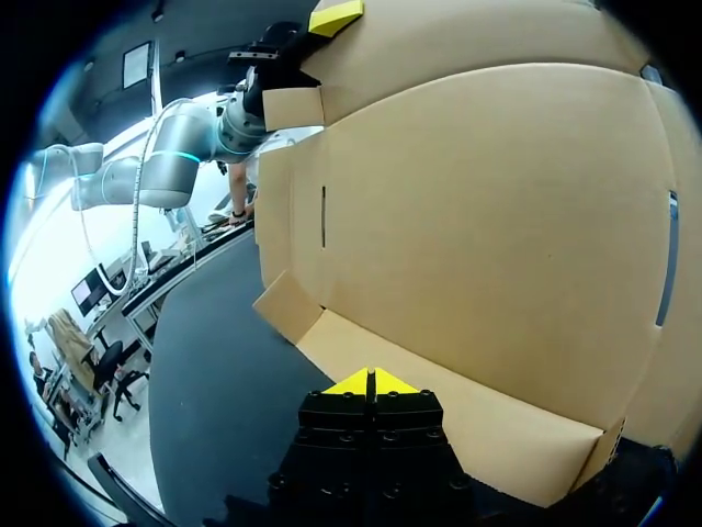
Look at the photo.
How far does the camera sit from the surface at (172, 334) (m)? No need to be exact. 0.23 metres
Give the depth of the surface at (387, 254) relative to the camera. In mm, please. 131 millimetres
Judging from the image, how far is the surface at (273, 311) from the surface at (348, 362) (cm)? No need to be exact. 7 centimetres
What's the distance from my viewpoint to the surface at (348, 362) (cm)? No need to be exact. 14 centimetres
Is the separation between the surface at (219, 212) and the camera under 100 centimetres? No
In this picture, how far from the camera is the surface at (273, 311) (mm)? 165 millimetres
